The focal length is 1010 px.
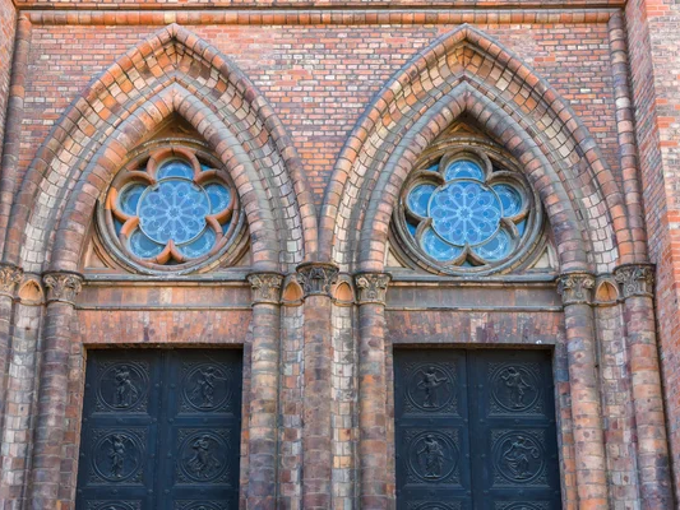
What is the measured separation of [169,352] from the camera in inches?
420

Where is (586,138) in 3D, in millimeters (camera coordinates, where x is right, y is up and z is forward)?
(2654, 1258, 10954)

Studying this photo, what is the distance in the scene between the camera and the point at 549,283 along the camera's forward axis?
1075cm

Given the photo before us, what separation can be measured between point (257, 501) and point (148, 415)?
1.60 metres

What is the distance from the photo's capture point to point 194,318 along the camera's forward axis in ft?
34.6

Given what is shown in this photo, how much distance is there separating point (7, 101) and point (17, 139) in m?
0.48

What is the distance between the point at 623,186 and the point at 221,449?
502cm

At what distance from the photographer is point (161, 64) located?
37.5 ft

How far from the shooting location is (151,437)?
10379mm

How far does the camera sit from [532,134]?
36.7ft

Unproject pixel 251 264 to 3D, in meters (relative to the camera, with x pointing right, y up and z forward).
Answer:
(-0.93, -0.10, 10.67)

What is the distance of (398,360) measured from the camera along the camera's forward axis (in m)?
10.7

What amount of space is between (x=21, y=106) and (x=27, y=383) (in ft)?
10.1

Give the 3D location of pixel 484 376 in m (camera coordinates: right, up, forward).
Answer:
(1.52, -1.28, 10.68)

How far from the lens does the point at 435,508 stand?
10218 mm

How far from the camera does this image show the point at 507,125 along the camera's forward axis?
1116 centimetres

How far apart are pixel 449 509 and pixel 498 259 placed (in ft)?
8.95

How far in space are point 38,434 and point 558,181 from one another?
5976 millimetres
